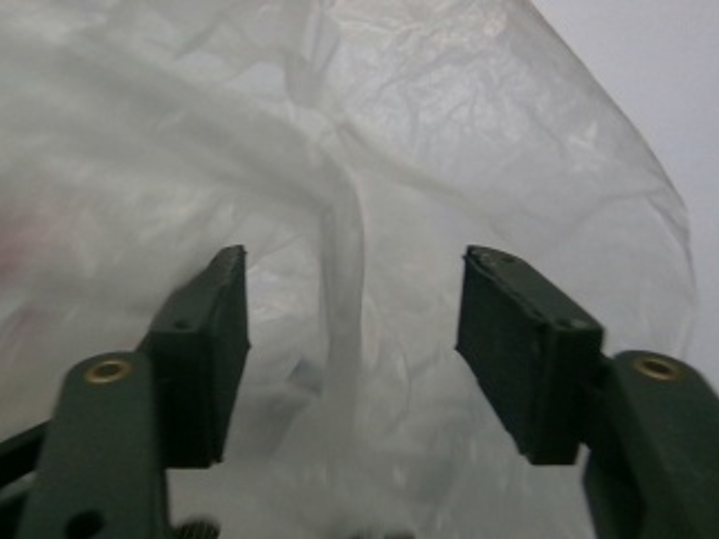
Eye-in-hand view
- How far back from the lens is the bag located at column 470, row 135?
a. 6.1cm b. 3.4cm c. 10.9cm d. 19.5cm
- d. 19.5cm
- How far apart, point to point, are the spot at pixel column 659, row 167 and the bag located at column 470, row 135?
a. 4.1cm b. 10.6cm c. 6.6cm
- c. 6.6cm
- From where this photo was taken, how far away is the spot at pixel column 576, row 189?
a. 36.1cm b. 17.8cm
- b. 17.8cm
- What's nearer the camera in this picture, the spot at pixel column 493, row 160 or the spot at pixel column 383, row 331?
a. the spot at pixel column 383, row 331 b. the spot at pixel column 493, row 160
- a. the spot at pixel column 383, row 331
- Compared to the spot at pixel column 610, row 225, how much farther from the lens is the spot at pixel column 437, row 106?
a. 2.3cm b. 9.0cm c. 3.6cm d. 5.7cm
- c. 3.6cm
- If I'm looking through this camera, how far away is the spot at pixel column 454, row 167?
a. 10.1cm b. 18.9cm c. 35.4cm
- b. 18.9cm
